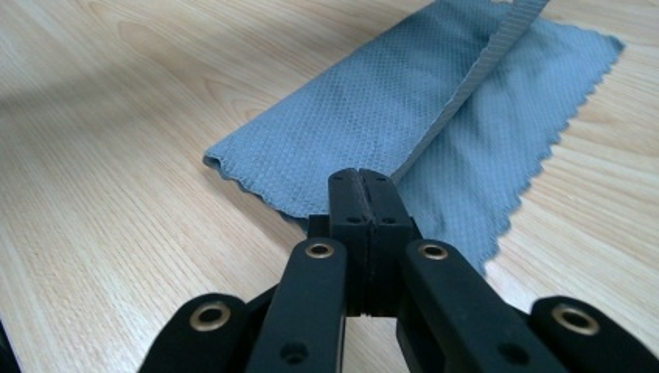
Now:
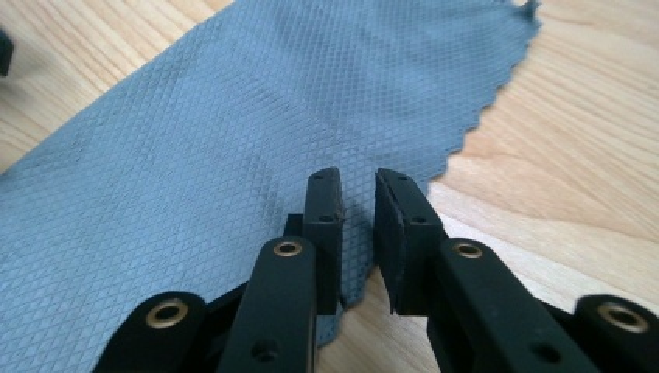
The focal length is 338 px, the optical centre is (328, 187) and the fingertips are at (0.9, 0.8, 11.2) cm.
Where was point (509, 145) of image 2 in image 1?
[619, 116]
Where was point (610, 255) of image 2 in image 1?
out of view
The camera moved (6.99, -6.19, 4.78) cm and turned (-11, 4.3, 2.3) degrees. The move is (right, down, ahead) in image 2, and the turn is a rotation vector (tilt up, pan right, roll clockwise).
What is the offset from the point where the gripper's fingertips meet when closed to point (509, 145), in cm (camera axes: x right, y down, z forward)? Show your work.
In image 1: (619, 116)
Lens distortion: small
With the camera's turn undone = (619, 116) rotated by (11, -4.3, -2.3) degrees = (589, 40)
Disparity in y = 40 - 145 = -105 px
Pixels from centre = 40 - 187 = -147 px
Depth = (focal length · move down - pixels from centre · move ahead) / disparity = (338 · (-6.19) - (-147) · 4.78) / (-105) = (-2092.22 - (-702.66)) / (-105) = -1389.56 / (-105) = 13.2 cm
Right of the camera = (x - centre x) · depth / focal length = (509 - 328) · 13.2 / 338 = 7.1 cm
Down from the camera = (y - centre y) · depth / focal length = (145 - 187) · 13.2 / 338 = -1.6 cm
From the fingertips = (right, down, depth) - fingertips = (7.1, -1.6, 13.2) - (0.9, 0.8, 11.2) = (6.2, -2.4, 2.0) cm
If I closed now, would that point be between the fingertips? no
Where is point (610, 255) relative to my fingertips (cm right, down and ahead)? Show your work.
In image 1: out of view, so can't triangulate
Depth ≈ 11.2 cm
Right of the camera = (x - centre x) · depth / focal length = (610 - 328) · 11.2 / 338 = 9.3 cm
Down from the camera = (y - centre y) · depth / focal length = (255 - 187) · 11.2 / 338 = 2.3 cm
From the fingertips = (right, down, depth) - fingertips = (9.3, 2.3, 11.2) - (0.9, 0.8, 11.2) = (8.4, 1.5, 0.0) cm
If I closed now, would that point be between the fingertips? no
